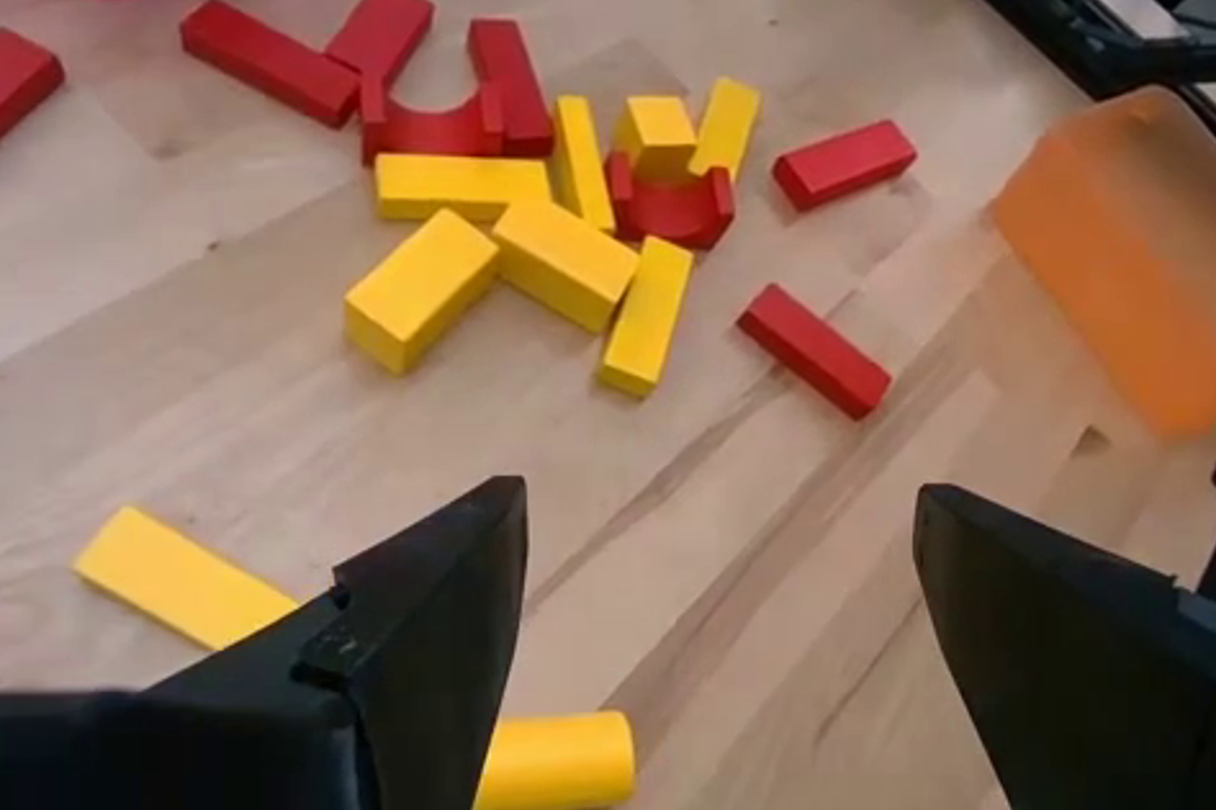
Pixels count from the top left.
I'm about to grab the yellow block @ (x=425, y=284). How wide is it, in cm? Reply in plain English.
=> The width of the yellow block @ (x=425, y=284) is 3.5cm.
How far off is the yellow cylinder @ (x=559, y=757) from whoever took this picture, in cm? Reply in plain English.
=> The yellow cylinder @ (x=559, y=757) lies at roughly 27.0cm from the camera.
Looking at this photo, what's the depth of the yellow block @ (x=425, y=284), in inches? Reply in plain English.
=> The yellow block @ (x=425, y=284) is at a depth of 12.9in.
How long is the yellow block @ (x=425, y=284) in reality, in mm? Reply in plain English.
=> The estimate for the length of the yellow block @ (x=425, y=284) is 67mm.
